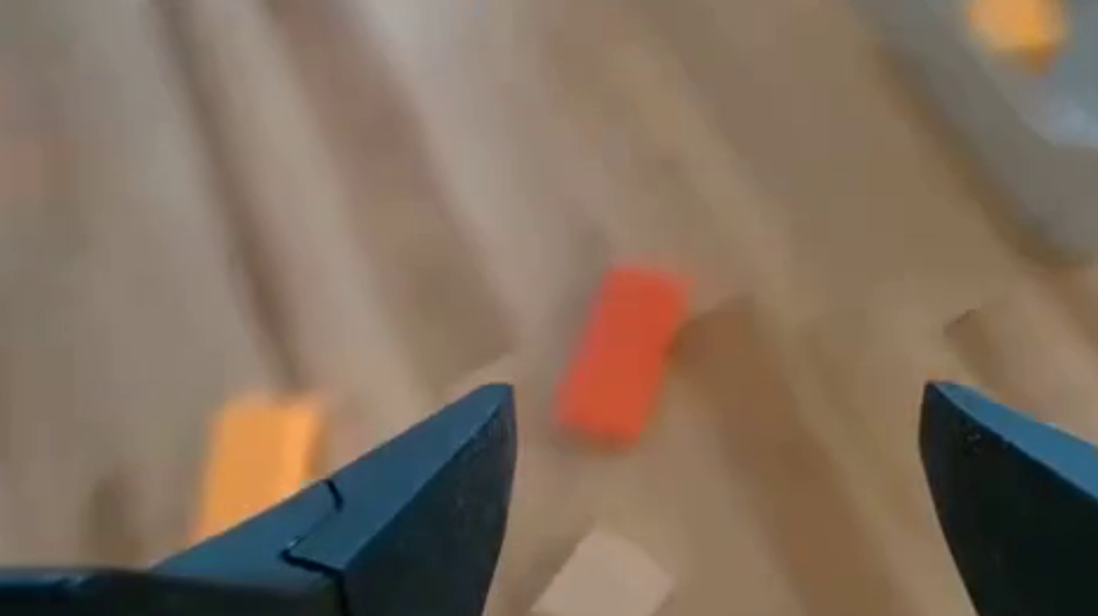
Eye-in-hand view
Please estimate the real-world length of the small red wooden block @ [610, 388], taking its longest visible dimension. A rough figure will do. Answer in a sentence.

Judging from the image, the small red wooden block @ [610, 388] is about 6 cm long.

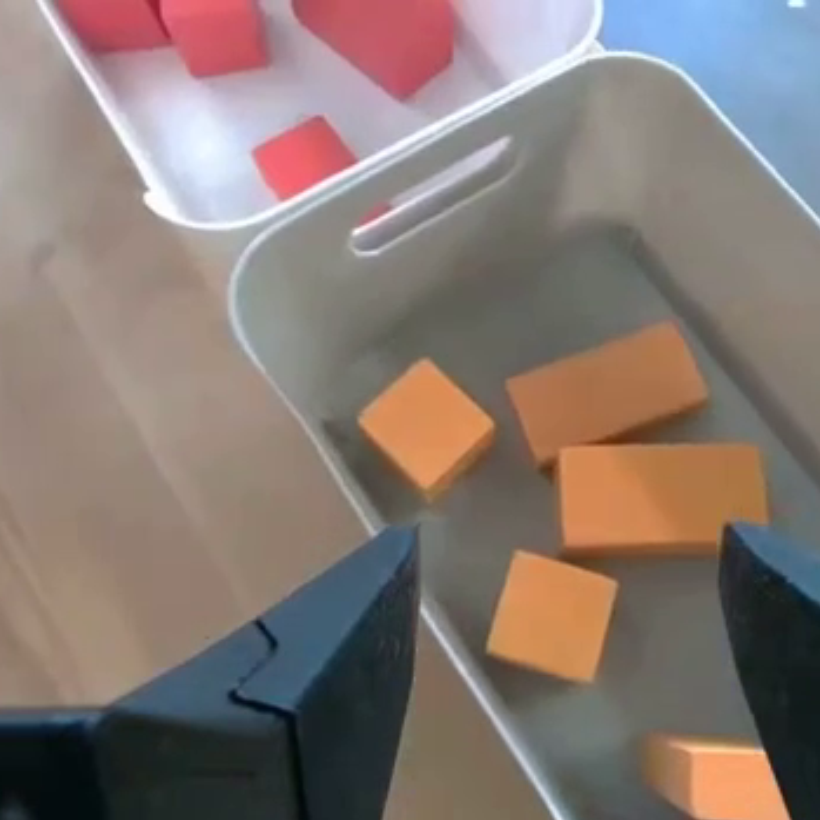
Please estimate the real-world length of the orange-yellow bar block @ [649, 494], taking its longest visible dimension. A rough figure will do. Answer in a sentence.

Judging from the image, the orange-yellow bar block @ [649, 494] is about 6 cm long.

